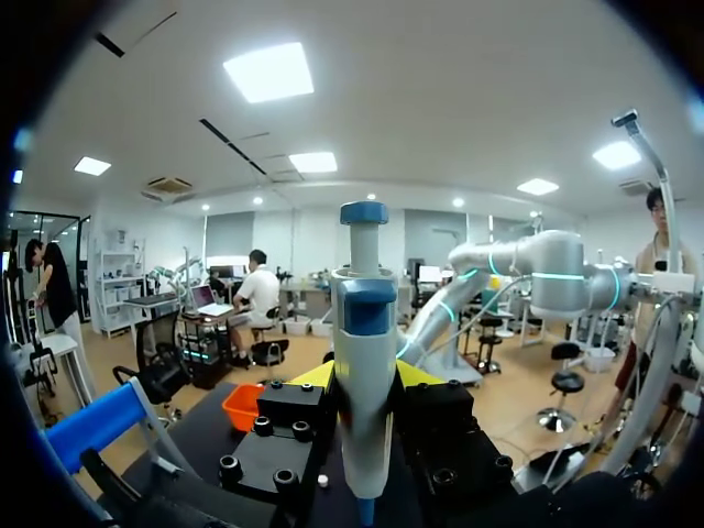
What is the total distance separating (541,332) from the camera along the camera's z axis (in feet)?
9.830

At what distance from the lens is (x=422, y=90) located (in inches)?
56.28

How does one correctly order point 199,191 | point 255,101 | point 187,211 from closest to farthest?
point 255,101
point 199,191
point 187,211

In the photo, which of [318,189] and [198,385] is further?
[318,189]

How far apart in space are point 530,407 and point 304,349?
2866 millimetres

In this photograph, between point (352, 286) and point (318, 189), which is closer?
point (352, 286)

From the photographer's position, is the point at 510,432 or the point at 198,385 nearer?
the point at 510,432

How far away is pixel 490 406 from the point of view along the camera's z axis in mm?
1644

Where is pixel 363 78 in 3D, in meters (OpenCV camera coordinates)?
(-0.001, -1.513, 1.321)

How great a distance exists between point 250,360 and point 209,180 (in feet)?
9.782

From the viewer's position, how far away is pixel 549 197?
343.3 centimetres

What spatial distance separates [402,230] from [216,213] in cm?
466.2

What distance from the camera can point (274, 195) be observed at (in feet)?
13.295

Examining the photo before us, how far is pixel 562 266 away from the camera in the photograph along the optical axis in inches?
12.52

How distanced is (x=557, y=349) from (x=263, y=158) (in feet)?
12.811

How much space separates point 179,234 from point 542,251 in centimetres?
626.0

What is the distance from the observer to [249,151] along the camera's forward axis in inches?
94.33

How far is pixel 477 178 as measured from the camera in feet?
10.720

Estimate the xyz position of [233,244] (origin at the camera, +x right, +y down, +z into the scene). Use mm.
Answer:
(-3132, -745, 4992)

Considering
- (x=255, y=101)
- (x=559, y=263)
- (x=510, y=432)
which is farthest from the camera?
(x=255, y=101)

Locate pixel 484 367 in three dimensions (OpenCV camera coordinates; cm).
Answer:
(140.4, 107.4, 230.9)

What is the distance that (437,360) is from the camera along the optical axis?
2.559 m

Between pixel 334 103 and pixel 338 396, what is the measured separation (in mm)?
2253
